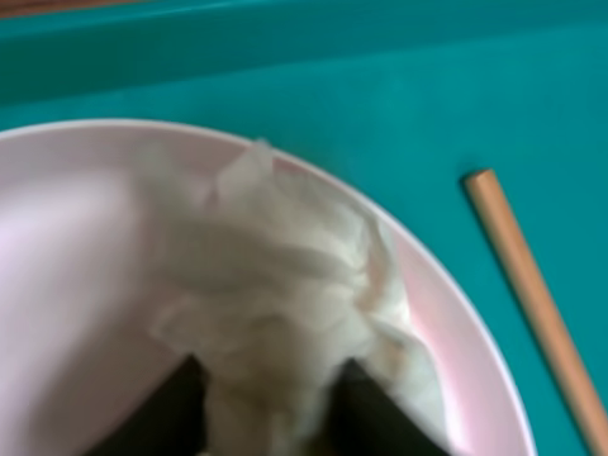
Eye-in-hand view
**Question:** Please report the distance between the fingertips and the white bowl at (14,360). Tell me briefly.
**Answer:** Around 2.6 inches to the white bowl.

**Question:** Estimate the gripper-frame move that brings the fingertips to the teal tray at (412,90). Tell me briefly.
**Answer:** 1.6 inches to the right, 2.2 inches up and 2.2 inches forward.

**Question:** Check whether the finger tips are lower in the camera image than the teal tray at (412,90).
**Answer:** Yes.

